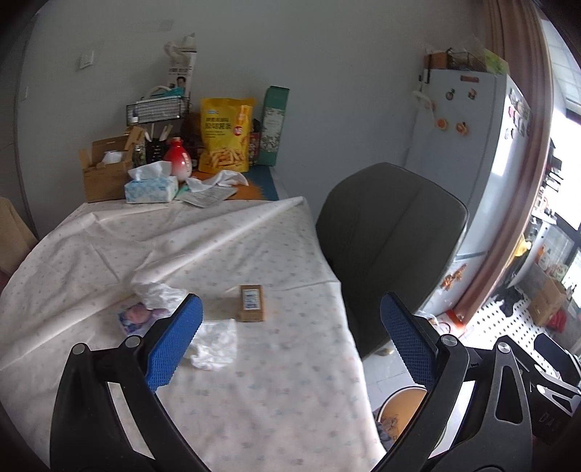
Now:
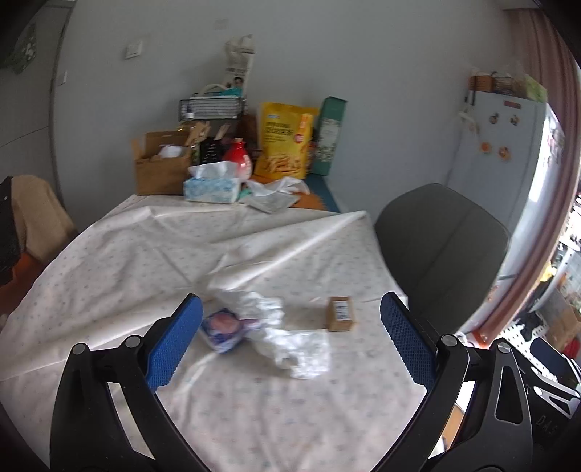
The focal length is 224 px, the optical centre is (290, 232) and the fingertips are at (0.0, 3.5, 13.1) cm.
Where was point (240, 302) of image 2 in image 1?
[147, 293]
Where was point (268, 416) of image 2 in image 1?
[173, 405]
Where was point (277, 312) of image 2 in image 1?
[176, 301]
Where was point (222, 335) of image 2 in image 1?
[134, 325]
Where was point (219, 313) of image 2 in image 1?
[137, 306]
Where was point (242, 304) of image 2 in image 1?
[149, 295]
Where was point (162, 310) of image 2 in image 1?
[93, 305]
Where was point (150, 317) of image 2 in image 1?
[83, 313]
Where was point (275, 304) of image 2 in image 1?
[177, 294]
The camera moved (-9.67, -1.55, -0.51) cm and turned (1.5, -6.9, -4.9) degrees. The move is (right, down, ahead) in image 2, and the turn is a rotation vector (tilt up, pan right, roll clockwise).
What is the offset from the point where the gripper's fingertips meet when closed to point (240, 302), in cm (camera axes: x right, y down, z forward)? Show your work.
Match in image 1: (147, 293)
Lens distortion: too large to triangulate
Depth by eye ≈ 25.6 cm
Right of the camera ≈ -6.0 cm
Down from the camera ≈ 8.4 cm
From the fingertips = (right, down, depth) - fingertips = (-6.0, 8.4, 25.6) - (0.0, 3.5, 13.1) = (-6.0, 4.9, 12.5) cm
If I closed now, would that point be between the fingertips? no
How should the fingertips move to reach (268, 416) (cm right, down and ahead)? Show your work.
Match in image 1: (173, 405)
Lens distortion: too large to triangulate
Depth by eye ≈ 17.5 cm
Right of the camera ≈ -2.2 cm
Down from the camera ≈ 19.3 cm
From the fingertips = (right, down, depth) - fingertips = (-2.2, 19.3, 17.5) - (0.0, 3.5, 13.1) = (-2.2, 15.8, 4.4) cm
If I closed now, would that point be between the fingertips? no
